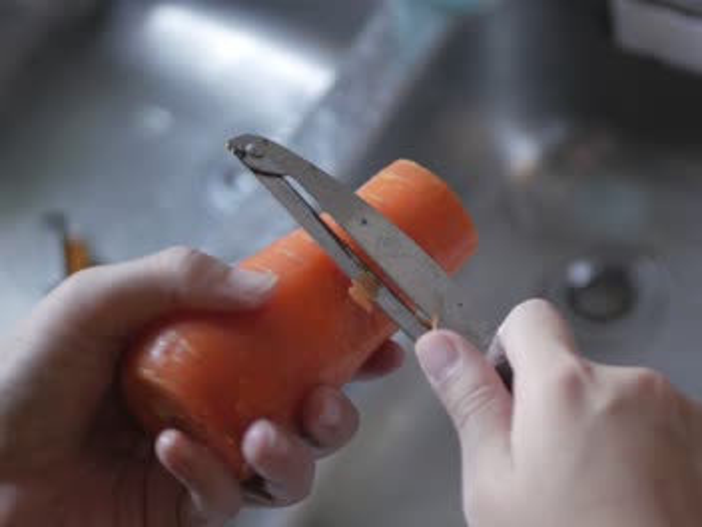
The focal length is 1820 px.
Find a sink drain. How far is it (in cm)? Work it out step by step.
Pixel: (611, 300)
Endpoints: (551, 264), (659, 328)
Size in the image = sqrt((659 - 551)^2 + (328 - 264)^2) = 126 px
True size: about 6.8 cm
Distance = focal length * true size / size in the image = 1820 * 6.8 / 126 = 98.2 cm
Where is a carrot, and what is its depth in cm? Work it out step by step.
Pixel: (286, 328)
Endpoints: (146, 428), (457, 200)
Size in the image = sqrt((457 - 146)^2 + (428 - 200)^2) = 386 px
True size: about 14.7 cm
Distance = focal length * true size / size in the image = 1820 * 14.7 / 386 = 69.3 cm
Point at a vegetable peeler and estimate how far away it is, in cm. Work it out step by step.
Pixel: (377, 244)
Endpoints: (238, 136), (511, 372)
Size in the image = sqrt((511 - 238)^2 + (372 - 136)^2) = 361 px
True size: about 13.8 cm
Distance = focal length * true size / size in the image = 1820 * 13.8 / 361 = 69.6 cm
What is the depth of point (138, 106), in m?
1.05
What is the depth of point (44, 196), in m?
1.02
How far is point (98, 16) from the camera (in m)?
1.09
